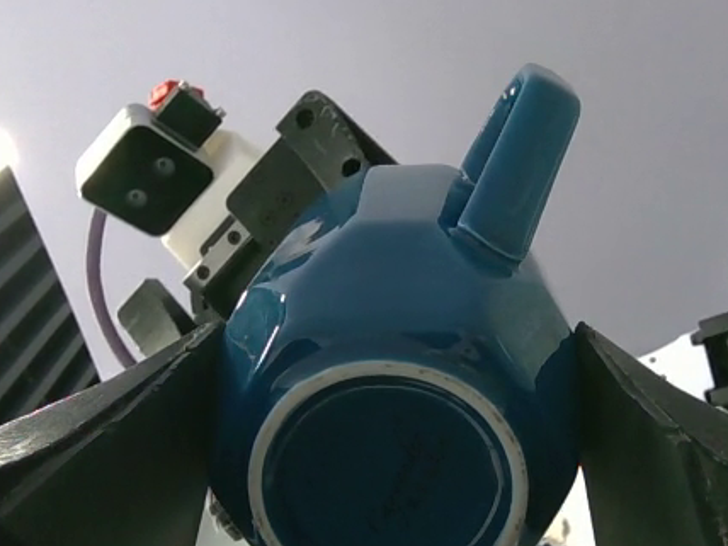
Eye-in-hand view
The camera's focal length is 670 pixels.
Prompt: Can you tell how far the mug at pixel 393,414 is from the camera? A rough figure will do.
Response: 4 in from the camera.

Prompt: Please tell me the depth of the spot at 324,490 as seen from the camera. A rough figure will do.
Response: Its depth is about 4 in.

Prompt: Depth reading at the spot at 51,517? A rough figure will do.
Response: It's roughly 3 in from the lens.

